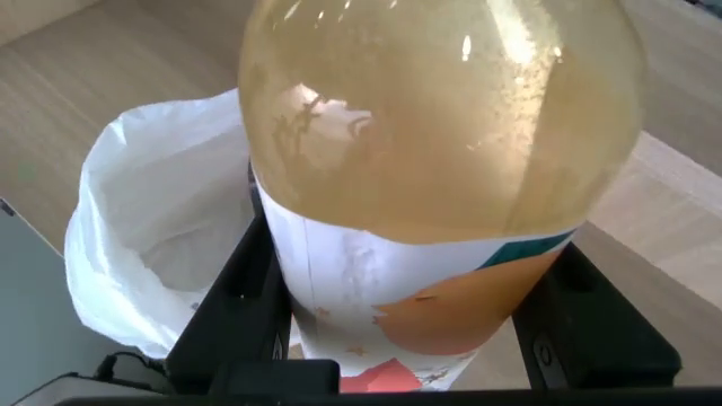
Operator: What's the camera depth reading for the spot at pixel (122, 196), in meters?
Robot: ~0.365 m
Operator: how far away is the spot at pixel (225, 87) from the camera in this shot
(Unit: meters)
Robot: ~0.499 m
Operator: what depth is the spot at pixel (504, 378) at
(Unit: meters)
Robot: ~0.383 m
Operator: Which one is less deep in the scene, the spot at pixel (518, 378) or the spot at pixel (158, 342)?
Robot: the spot at pixel (158, 342)
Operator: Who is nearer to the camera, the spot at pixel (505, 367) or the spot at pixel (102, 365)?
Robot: the spot at pixel (505, 367)
